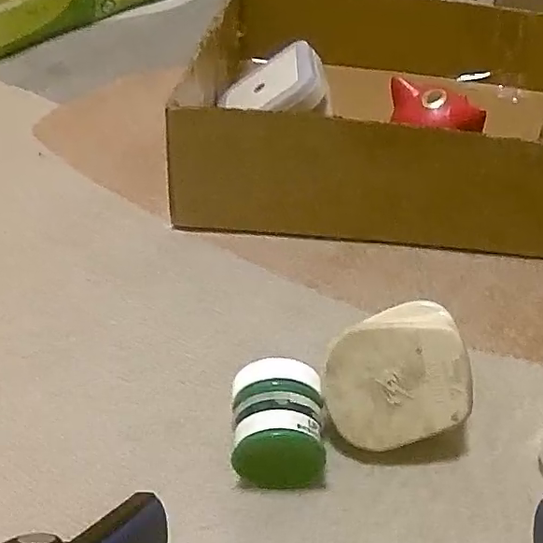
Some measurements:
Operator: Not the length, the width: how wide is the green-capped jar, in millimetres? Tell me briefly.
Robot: Around 28 millimetres, I'd say.
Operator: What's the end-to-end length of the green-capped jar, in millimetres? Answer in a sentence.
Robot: It's about 43 millimetres long.
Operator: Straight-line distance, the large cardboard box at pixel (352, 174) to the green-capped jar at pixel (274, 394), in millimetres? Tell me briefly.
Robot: Roughly 123 millimetres.
